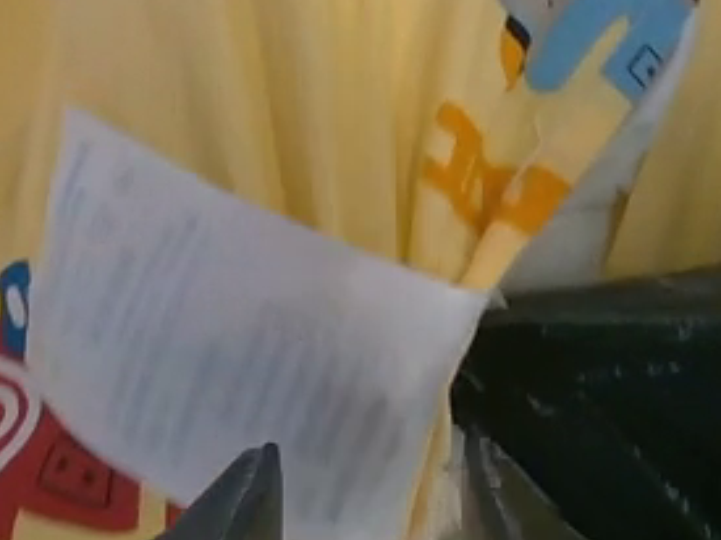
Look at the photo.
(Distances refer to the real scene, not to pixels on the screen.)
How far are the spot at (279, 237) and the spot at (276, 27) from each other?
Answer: 34 mm
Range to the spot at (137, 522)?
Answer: 180 mm
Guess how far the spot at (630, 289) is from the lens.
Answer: 189 mm
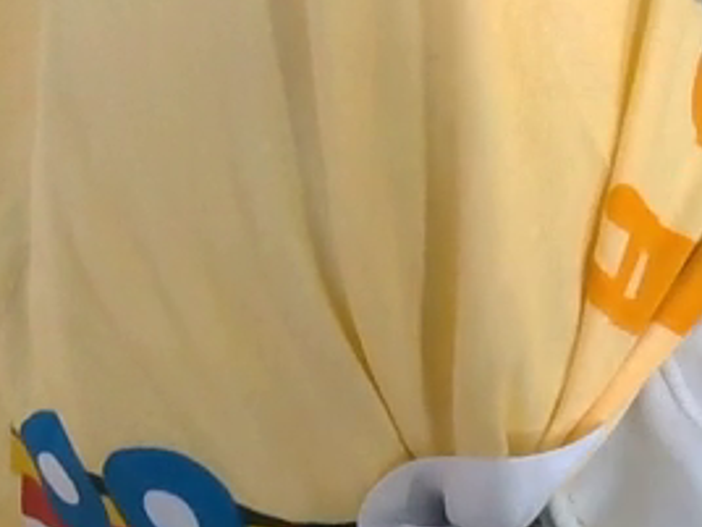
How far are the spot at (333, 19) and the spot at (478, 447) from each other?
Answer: 51 mm
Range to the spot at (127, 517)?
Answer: 140 mm
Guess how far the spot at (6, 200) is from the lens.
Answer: 166 mm
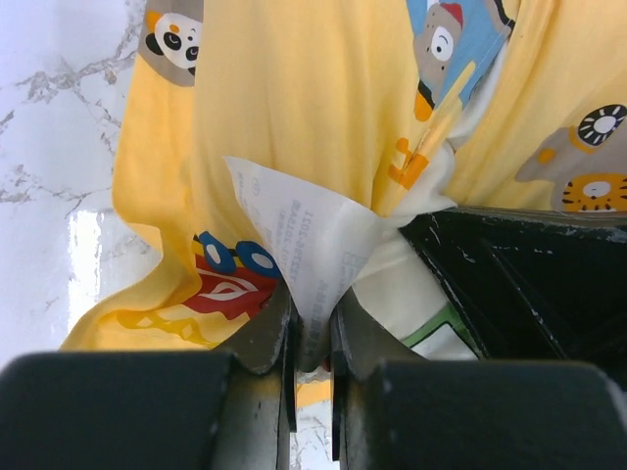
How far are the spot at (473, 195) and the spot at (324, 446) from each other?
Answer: 175 mm
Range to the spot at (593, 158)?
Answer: 169 mm
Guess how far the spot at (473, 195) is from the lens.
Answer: 170 mm
